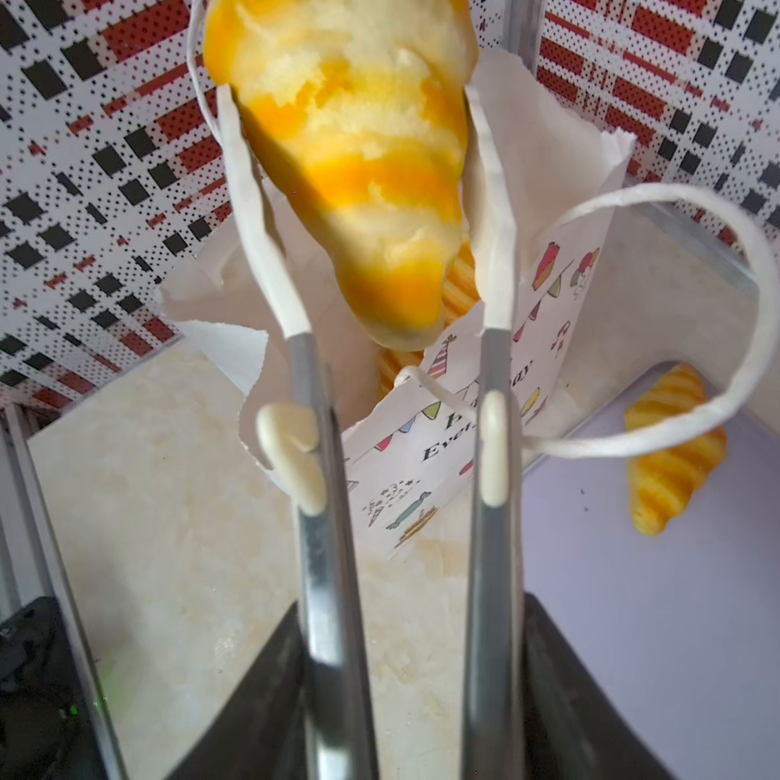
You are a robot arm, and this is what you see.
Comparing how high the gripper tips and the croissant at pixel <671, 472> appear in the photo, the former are lower.
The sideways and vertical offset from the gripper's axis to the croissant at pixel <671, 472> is 21.6 cm to the right and 13.7 cm down.
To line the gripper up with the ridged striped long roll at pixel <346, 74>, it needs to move 1.8 cm to the left.
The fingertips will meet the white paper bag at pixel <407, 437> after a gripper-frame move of 0.3 cm to the left, 4.6 cm down and 14.4 cm forward.
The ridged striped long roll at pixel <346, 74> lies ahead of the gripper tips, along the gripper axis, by 7.5 cm.
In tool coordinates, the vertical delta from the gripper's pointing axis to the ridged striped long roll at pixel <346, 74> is 10.4 cm up.
